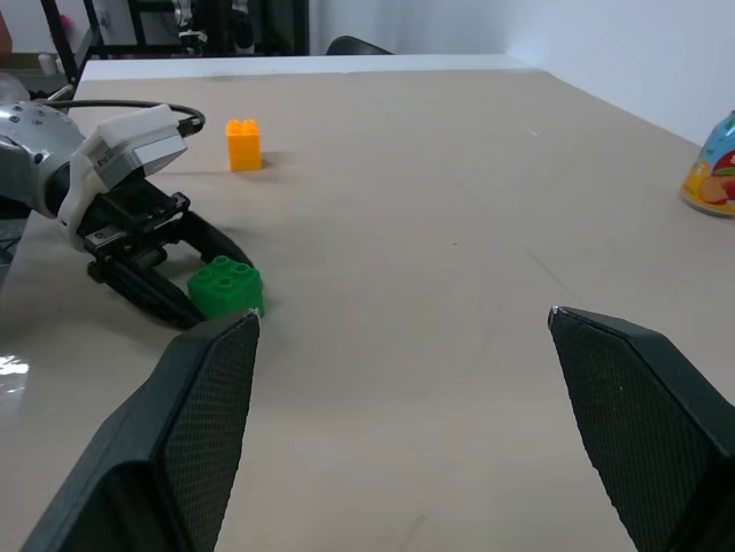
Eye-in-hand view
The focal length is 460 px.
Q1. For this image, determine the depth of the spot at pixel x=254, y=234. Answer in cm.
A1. 37.5 cm

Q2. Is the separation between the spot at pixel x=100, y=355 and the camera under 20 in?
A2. yes

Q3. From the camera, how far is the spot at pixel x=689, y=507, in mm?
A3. 61 mm

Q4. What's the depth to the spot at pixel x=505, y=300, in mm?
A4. 327 mm

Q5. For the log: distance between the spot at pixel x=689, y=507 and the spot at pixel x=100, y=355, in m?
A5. 0.289 m

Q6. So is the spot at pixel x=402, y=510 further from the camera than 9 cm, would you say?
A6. yes

